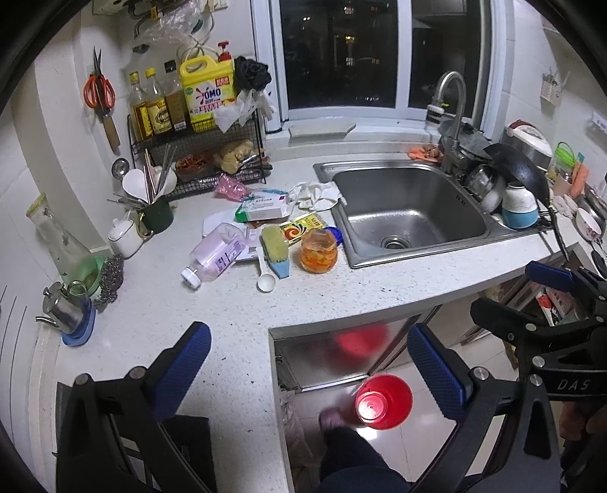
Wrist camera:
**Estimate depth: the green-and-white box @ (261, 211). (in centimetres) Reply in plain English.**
Seen from the camera, the green-and-white box @ (261, 211) lies at a depth of 44.9 cm.

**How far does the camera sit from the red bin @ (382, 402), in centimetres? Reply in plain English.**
The camera sees the red bin @ (382, 402) at a depth of 77.3 cm.

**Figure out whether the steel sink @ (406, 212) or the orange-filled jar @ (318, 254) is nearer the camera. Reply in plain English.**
Of the orange-filled jar @ (318, 254) and the steel sink @ (406, 212), the shallower in depth is the orange-filled jar.

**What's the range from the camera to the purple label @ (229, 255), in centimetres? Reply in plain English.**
The purple label @ (229, 255) is at a depth of 38.3 cm.

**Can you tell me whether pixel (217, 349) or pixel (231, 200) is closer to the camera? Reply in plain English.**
Between pixel (217, 349) and pixel (231, 200), the one that comes first in depth is pixel (217, 349).

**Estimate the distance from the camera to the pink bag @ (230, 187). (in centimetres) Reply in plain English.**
The z-distance from the camera to the pink bag @ (230, 187) is 53.1 cm.

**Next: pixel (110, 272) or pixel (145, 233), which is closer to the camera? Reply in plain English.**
Of the two, pixel (110, 272) and pixel (145, 233), the one nearest the camera is pixel (110, 272).

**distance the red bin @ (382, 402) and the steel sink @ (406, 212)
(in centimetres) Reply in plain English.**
distance from the red bin @ (382, 402) to the steel sink @ (406, 212) is roughly 75.6 cm

